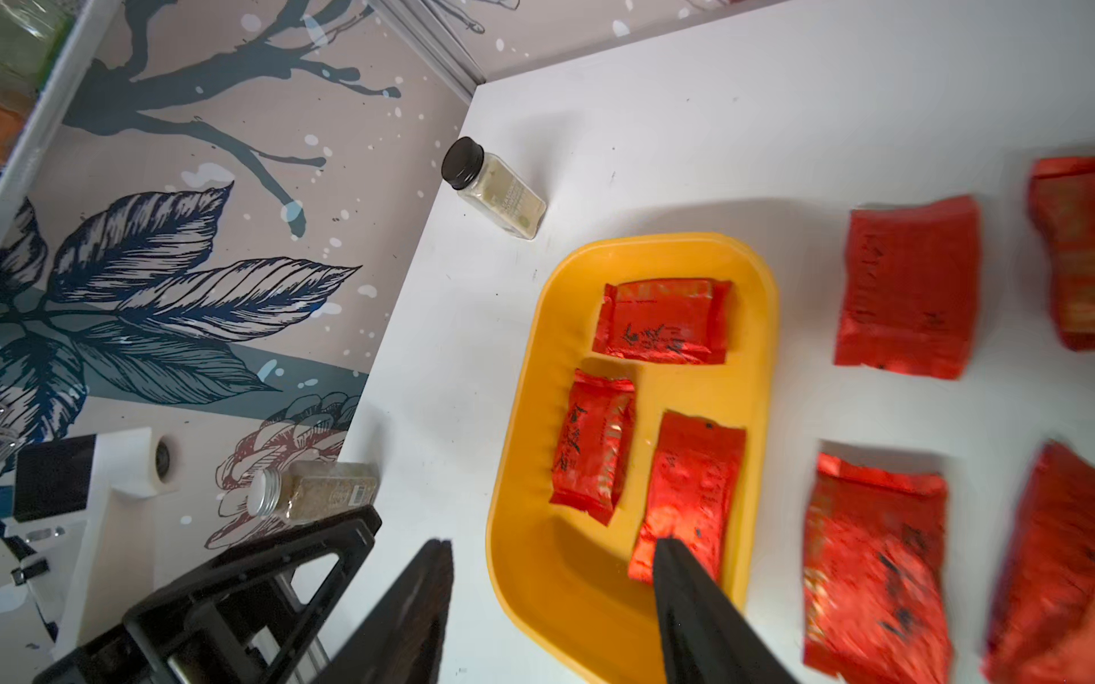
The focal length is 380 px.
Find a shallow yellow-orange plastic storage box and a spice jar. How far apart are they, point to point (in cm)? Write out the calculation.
Shallow yellow-orange plastic storage box: pixel (556, 559), depth ≈ 29.2 cm
Spice jar: pixel (485, 181), depth ≈ 34.5 cm
Offset across the image ≈ 29.5 cm
Depth offset = 34.5 − 29.2 = 5.3 cm
Total distance = √(offset across the image² + depth offset²) = √(29.5² + 5.3²) = 30.0 cm
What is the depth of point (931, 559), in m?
0.18
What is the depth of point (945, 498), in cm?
18.5
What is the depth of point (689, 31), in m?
0.36
